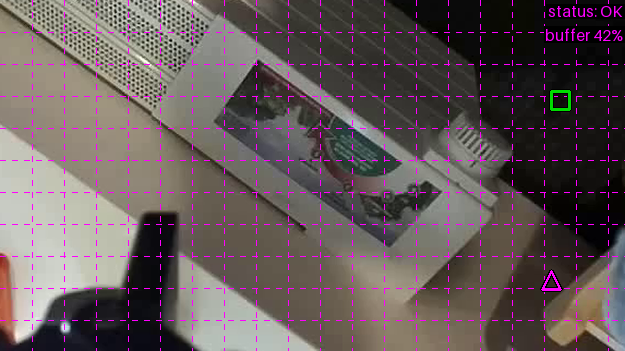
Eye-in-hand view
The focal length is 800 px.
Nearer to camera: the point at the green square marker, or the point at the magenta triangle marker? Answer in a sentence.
Of the point at the green square marker and the point at the magenta triangle marker, the lower depth value goes to the point at the magenta triangle marker.
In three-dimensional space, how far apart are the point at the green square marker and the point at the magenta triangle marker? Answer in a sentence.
From the point at the green square marker to the point at the magenta triangle marker it is 374 millimetres.
